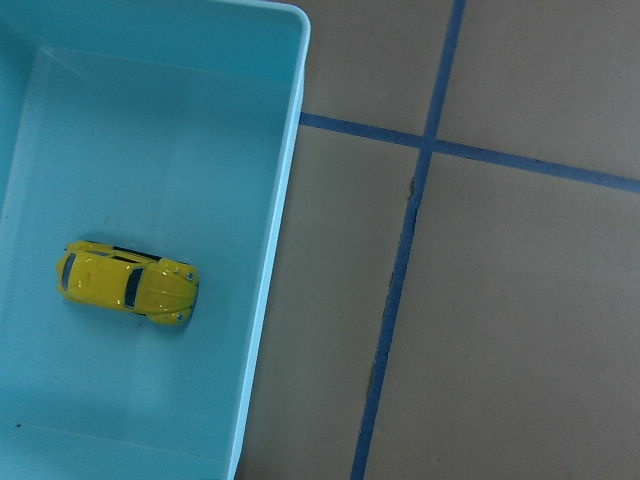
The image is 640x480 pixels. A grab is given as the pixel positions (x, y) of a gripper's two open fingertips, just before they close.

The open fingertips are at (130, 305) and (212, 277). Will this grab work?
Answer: No

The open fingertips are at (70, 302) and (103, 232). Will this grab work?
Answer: Yes

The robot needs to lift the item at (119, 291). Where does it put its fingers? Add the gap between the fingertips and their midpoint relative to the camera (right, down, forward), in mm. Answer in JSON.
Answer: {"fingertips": [[119, 319], [142, 240]], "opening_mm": 63, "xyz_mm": [-148, 32, 360]}

